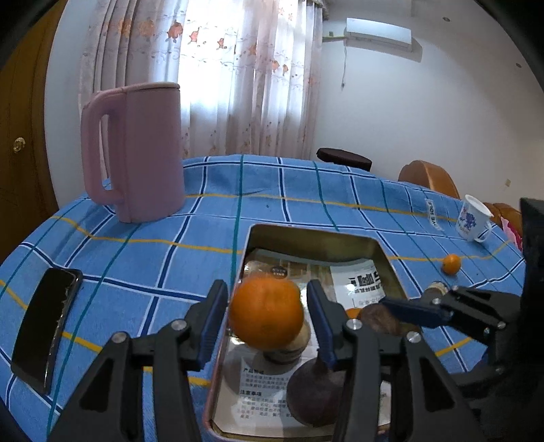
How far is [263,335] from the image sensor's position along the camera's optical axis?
9.6 cm

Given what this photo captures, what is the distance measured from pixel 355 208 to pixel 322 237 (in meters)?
0.205

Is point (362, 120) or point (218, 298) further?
point (362, 120)

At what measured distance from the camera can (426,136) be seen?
1694 mm

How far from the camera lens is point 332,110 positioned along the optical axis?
2146mm

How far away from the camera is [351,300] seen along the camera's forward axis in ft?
0.647

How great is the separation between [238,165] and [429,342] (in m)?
0.424

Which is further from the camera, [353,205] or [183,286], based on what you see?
[353,205]

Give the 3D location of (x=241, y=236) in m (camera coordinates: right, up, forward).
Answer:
(-0.034, -0.005, 0.279)

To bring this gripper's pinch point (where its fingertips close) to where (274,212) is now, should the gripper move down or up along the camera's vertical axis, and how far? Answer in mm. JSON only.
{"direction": "up", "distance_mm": 69}

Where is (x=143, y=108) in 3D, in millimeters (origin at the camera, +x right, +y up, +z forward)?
(-168, 169, 209)

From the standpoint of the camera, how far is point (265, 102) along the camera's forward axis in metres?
1.378

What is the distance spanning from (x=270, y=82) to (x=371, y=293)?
5.477 feet

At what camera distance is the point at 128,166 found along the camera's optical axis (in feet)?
0.786

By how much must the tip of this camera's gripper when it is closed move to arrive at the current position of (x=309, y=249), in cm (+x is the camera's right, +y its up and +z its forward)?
(5.1, 1.5, 10.8)

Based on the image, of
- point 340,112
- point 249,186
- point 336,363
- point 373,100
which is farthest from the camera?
point 340,112

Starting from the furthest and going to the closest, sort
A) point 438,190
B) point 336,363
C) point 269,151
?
point 269,151 > point 438,190 > point 336,363

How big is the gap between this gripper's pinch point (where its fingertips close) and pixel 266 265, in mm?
100

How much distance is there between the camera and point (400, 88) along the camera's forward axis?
62.59 inches

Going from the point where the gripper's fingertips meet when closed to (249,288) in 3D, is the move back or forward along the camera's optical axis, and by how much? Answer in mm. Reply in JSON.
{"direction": "back", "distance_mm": 26}

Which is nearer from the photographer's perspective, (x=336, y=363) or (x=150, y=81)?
(x=336, y=363)

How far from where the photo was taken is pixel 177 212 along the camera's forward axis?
325 mm

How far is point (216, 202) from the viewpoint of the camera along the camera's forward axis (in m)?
0.356

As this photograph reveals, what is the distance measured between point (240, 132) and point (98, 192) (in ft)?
4.079

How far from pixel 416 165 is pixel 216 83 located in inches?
63.81

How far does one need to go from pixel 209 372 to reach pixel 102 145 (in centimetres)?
83.0

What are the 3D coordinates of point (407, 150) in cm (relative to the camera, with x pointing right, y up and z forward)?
(167.0, 97.6, 190.0)
